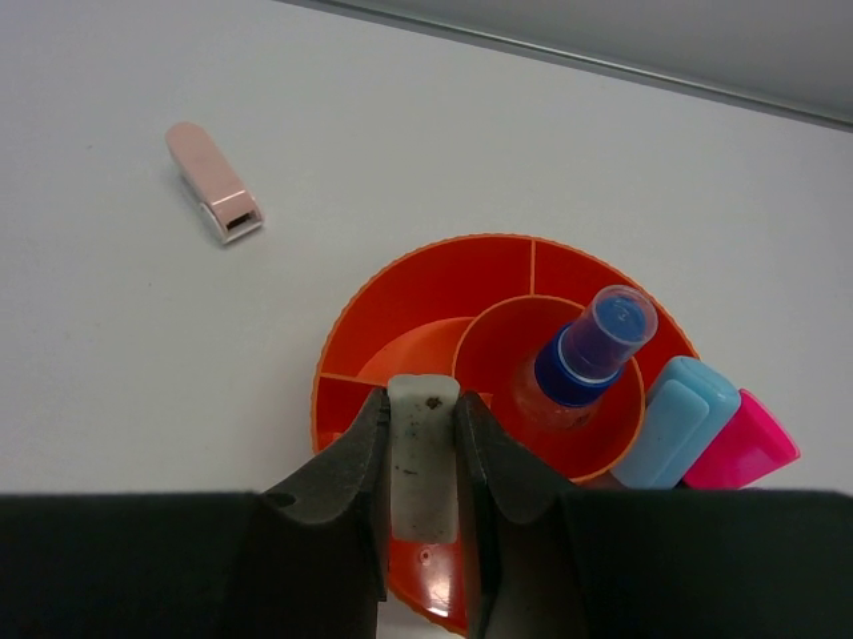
Q: Which direction, left or right, in the image should the light blue tube be carried to place it onto the pale beige eraser block seen at (424,459)?
A: left
Q: In the picture, if the pale beige eraser block seen at (424,459) slid a little to the right, would the sideways gap between the pale beige eraser block seen at (424,459) and the light blue tube widen?
A: no
Q: Which side of centre would the blue-capped small bottle seen at (587,352) appear on in a copy of this photo wrongly mirrored left-to-right twice, right or left?
A: right
